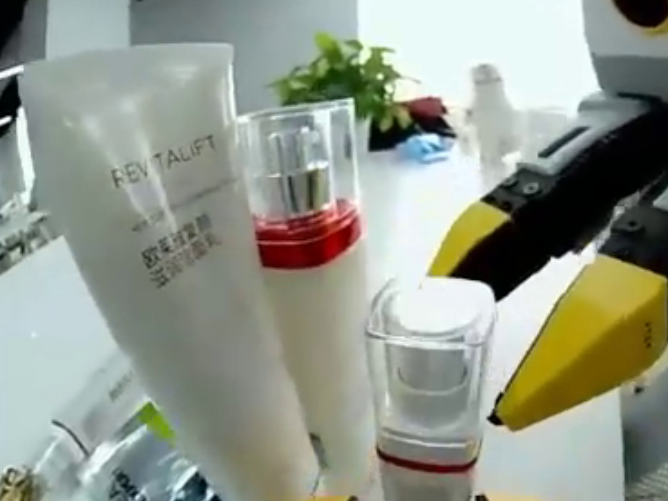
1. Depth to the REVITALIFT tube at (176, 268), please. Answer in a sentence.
In camera coordinates, the REVITALIFT tube at (176, 268) has a depth of 7.7 cm.
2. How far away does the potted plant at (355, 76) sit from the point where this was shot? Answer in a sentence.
The potted plant at (355, 76) lies at roughly 94.2 cm from the camera.
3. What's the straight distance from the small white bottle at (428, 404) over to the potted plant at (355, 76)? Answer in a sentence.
distance from the small white bottle at (428, 404) to the potted plant at (355, 76) is roughly 99.6 cm
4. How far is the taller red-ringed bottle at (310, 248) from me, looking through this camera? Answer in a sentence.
The photo places the taller red-ringed bottle at (310, 248) at a depth of 11.4 cm.
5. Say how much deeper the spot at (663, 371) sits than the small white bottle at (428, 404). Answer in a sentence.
Seen from the camera, the spot at (663, 371) lies further off than the small white bottle at (428, 404) by about 7.0 cm.
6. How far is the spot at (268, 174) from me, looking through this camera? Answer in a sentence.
The z-distance from the camera to the spot at (268, 174) is 11.0 cm.
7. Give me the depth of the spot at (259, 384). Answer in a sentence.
The estimated depth of the spot at (259, 384) from the camera is 9.8 cm.
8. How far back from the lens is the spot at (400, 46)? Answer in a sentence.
The photo places the spot at (400, 46) at a depth of 208.0 cm.
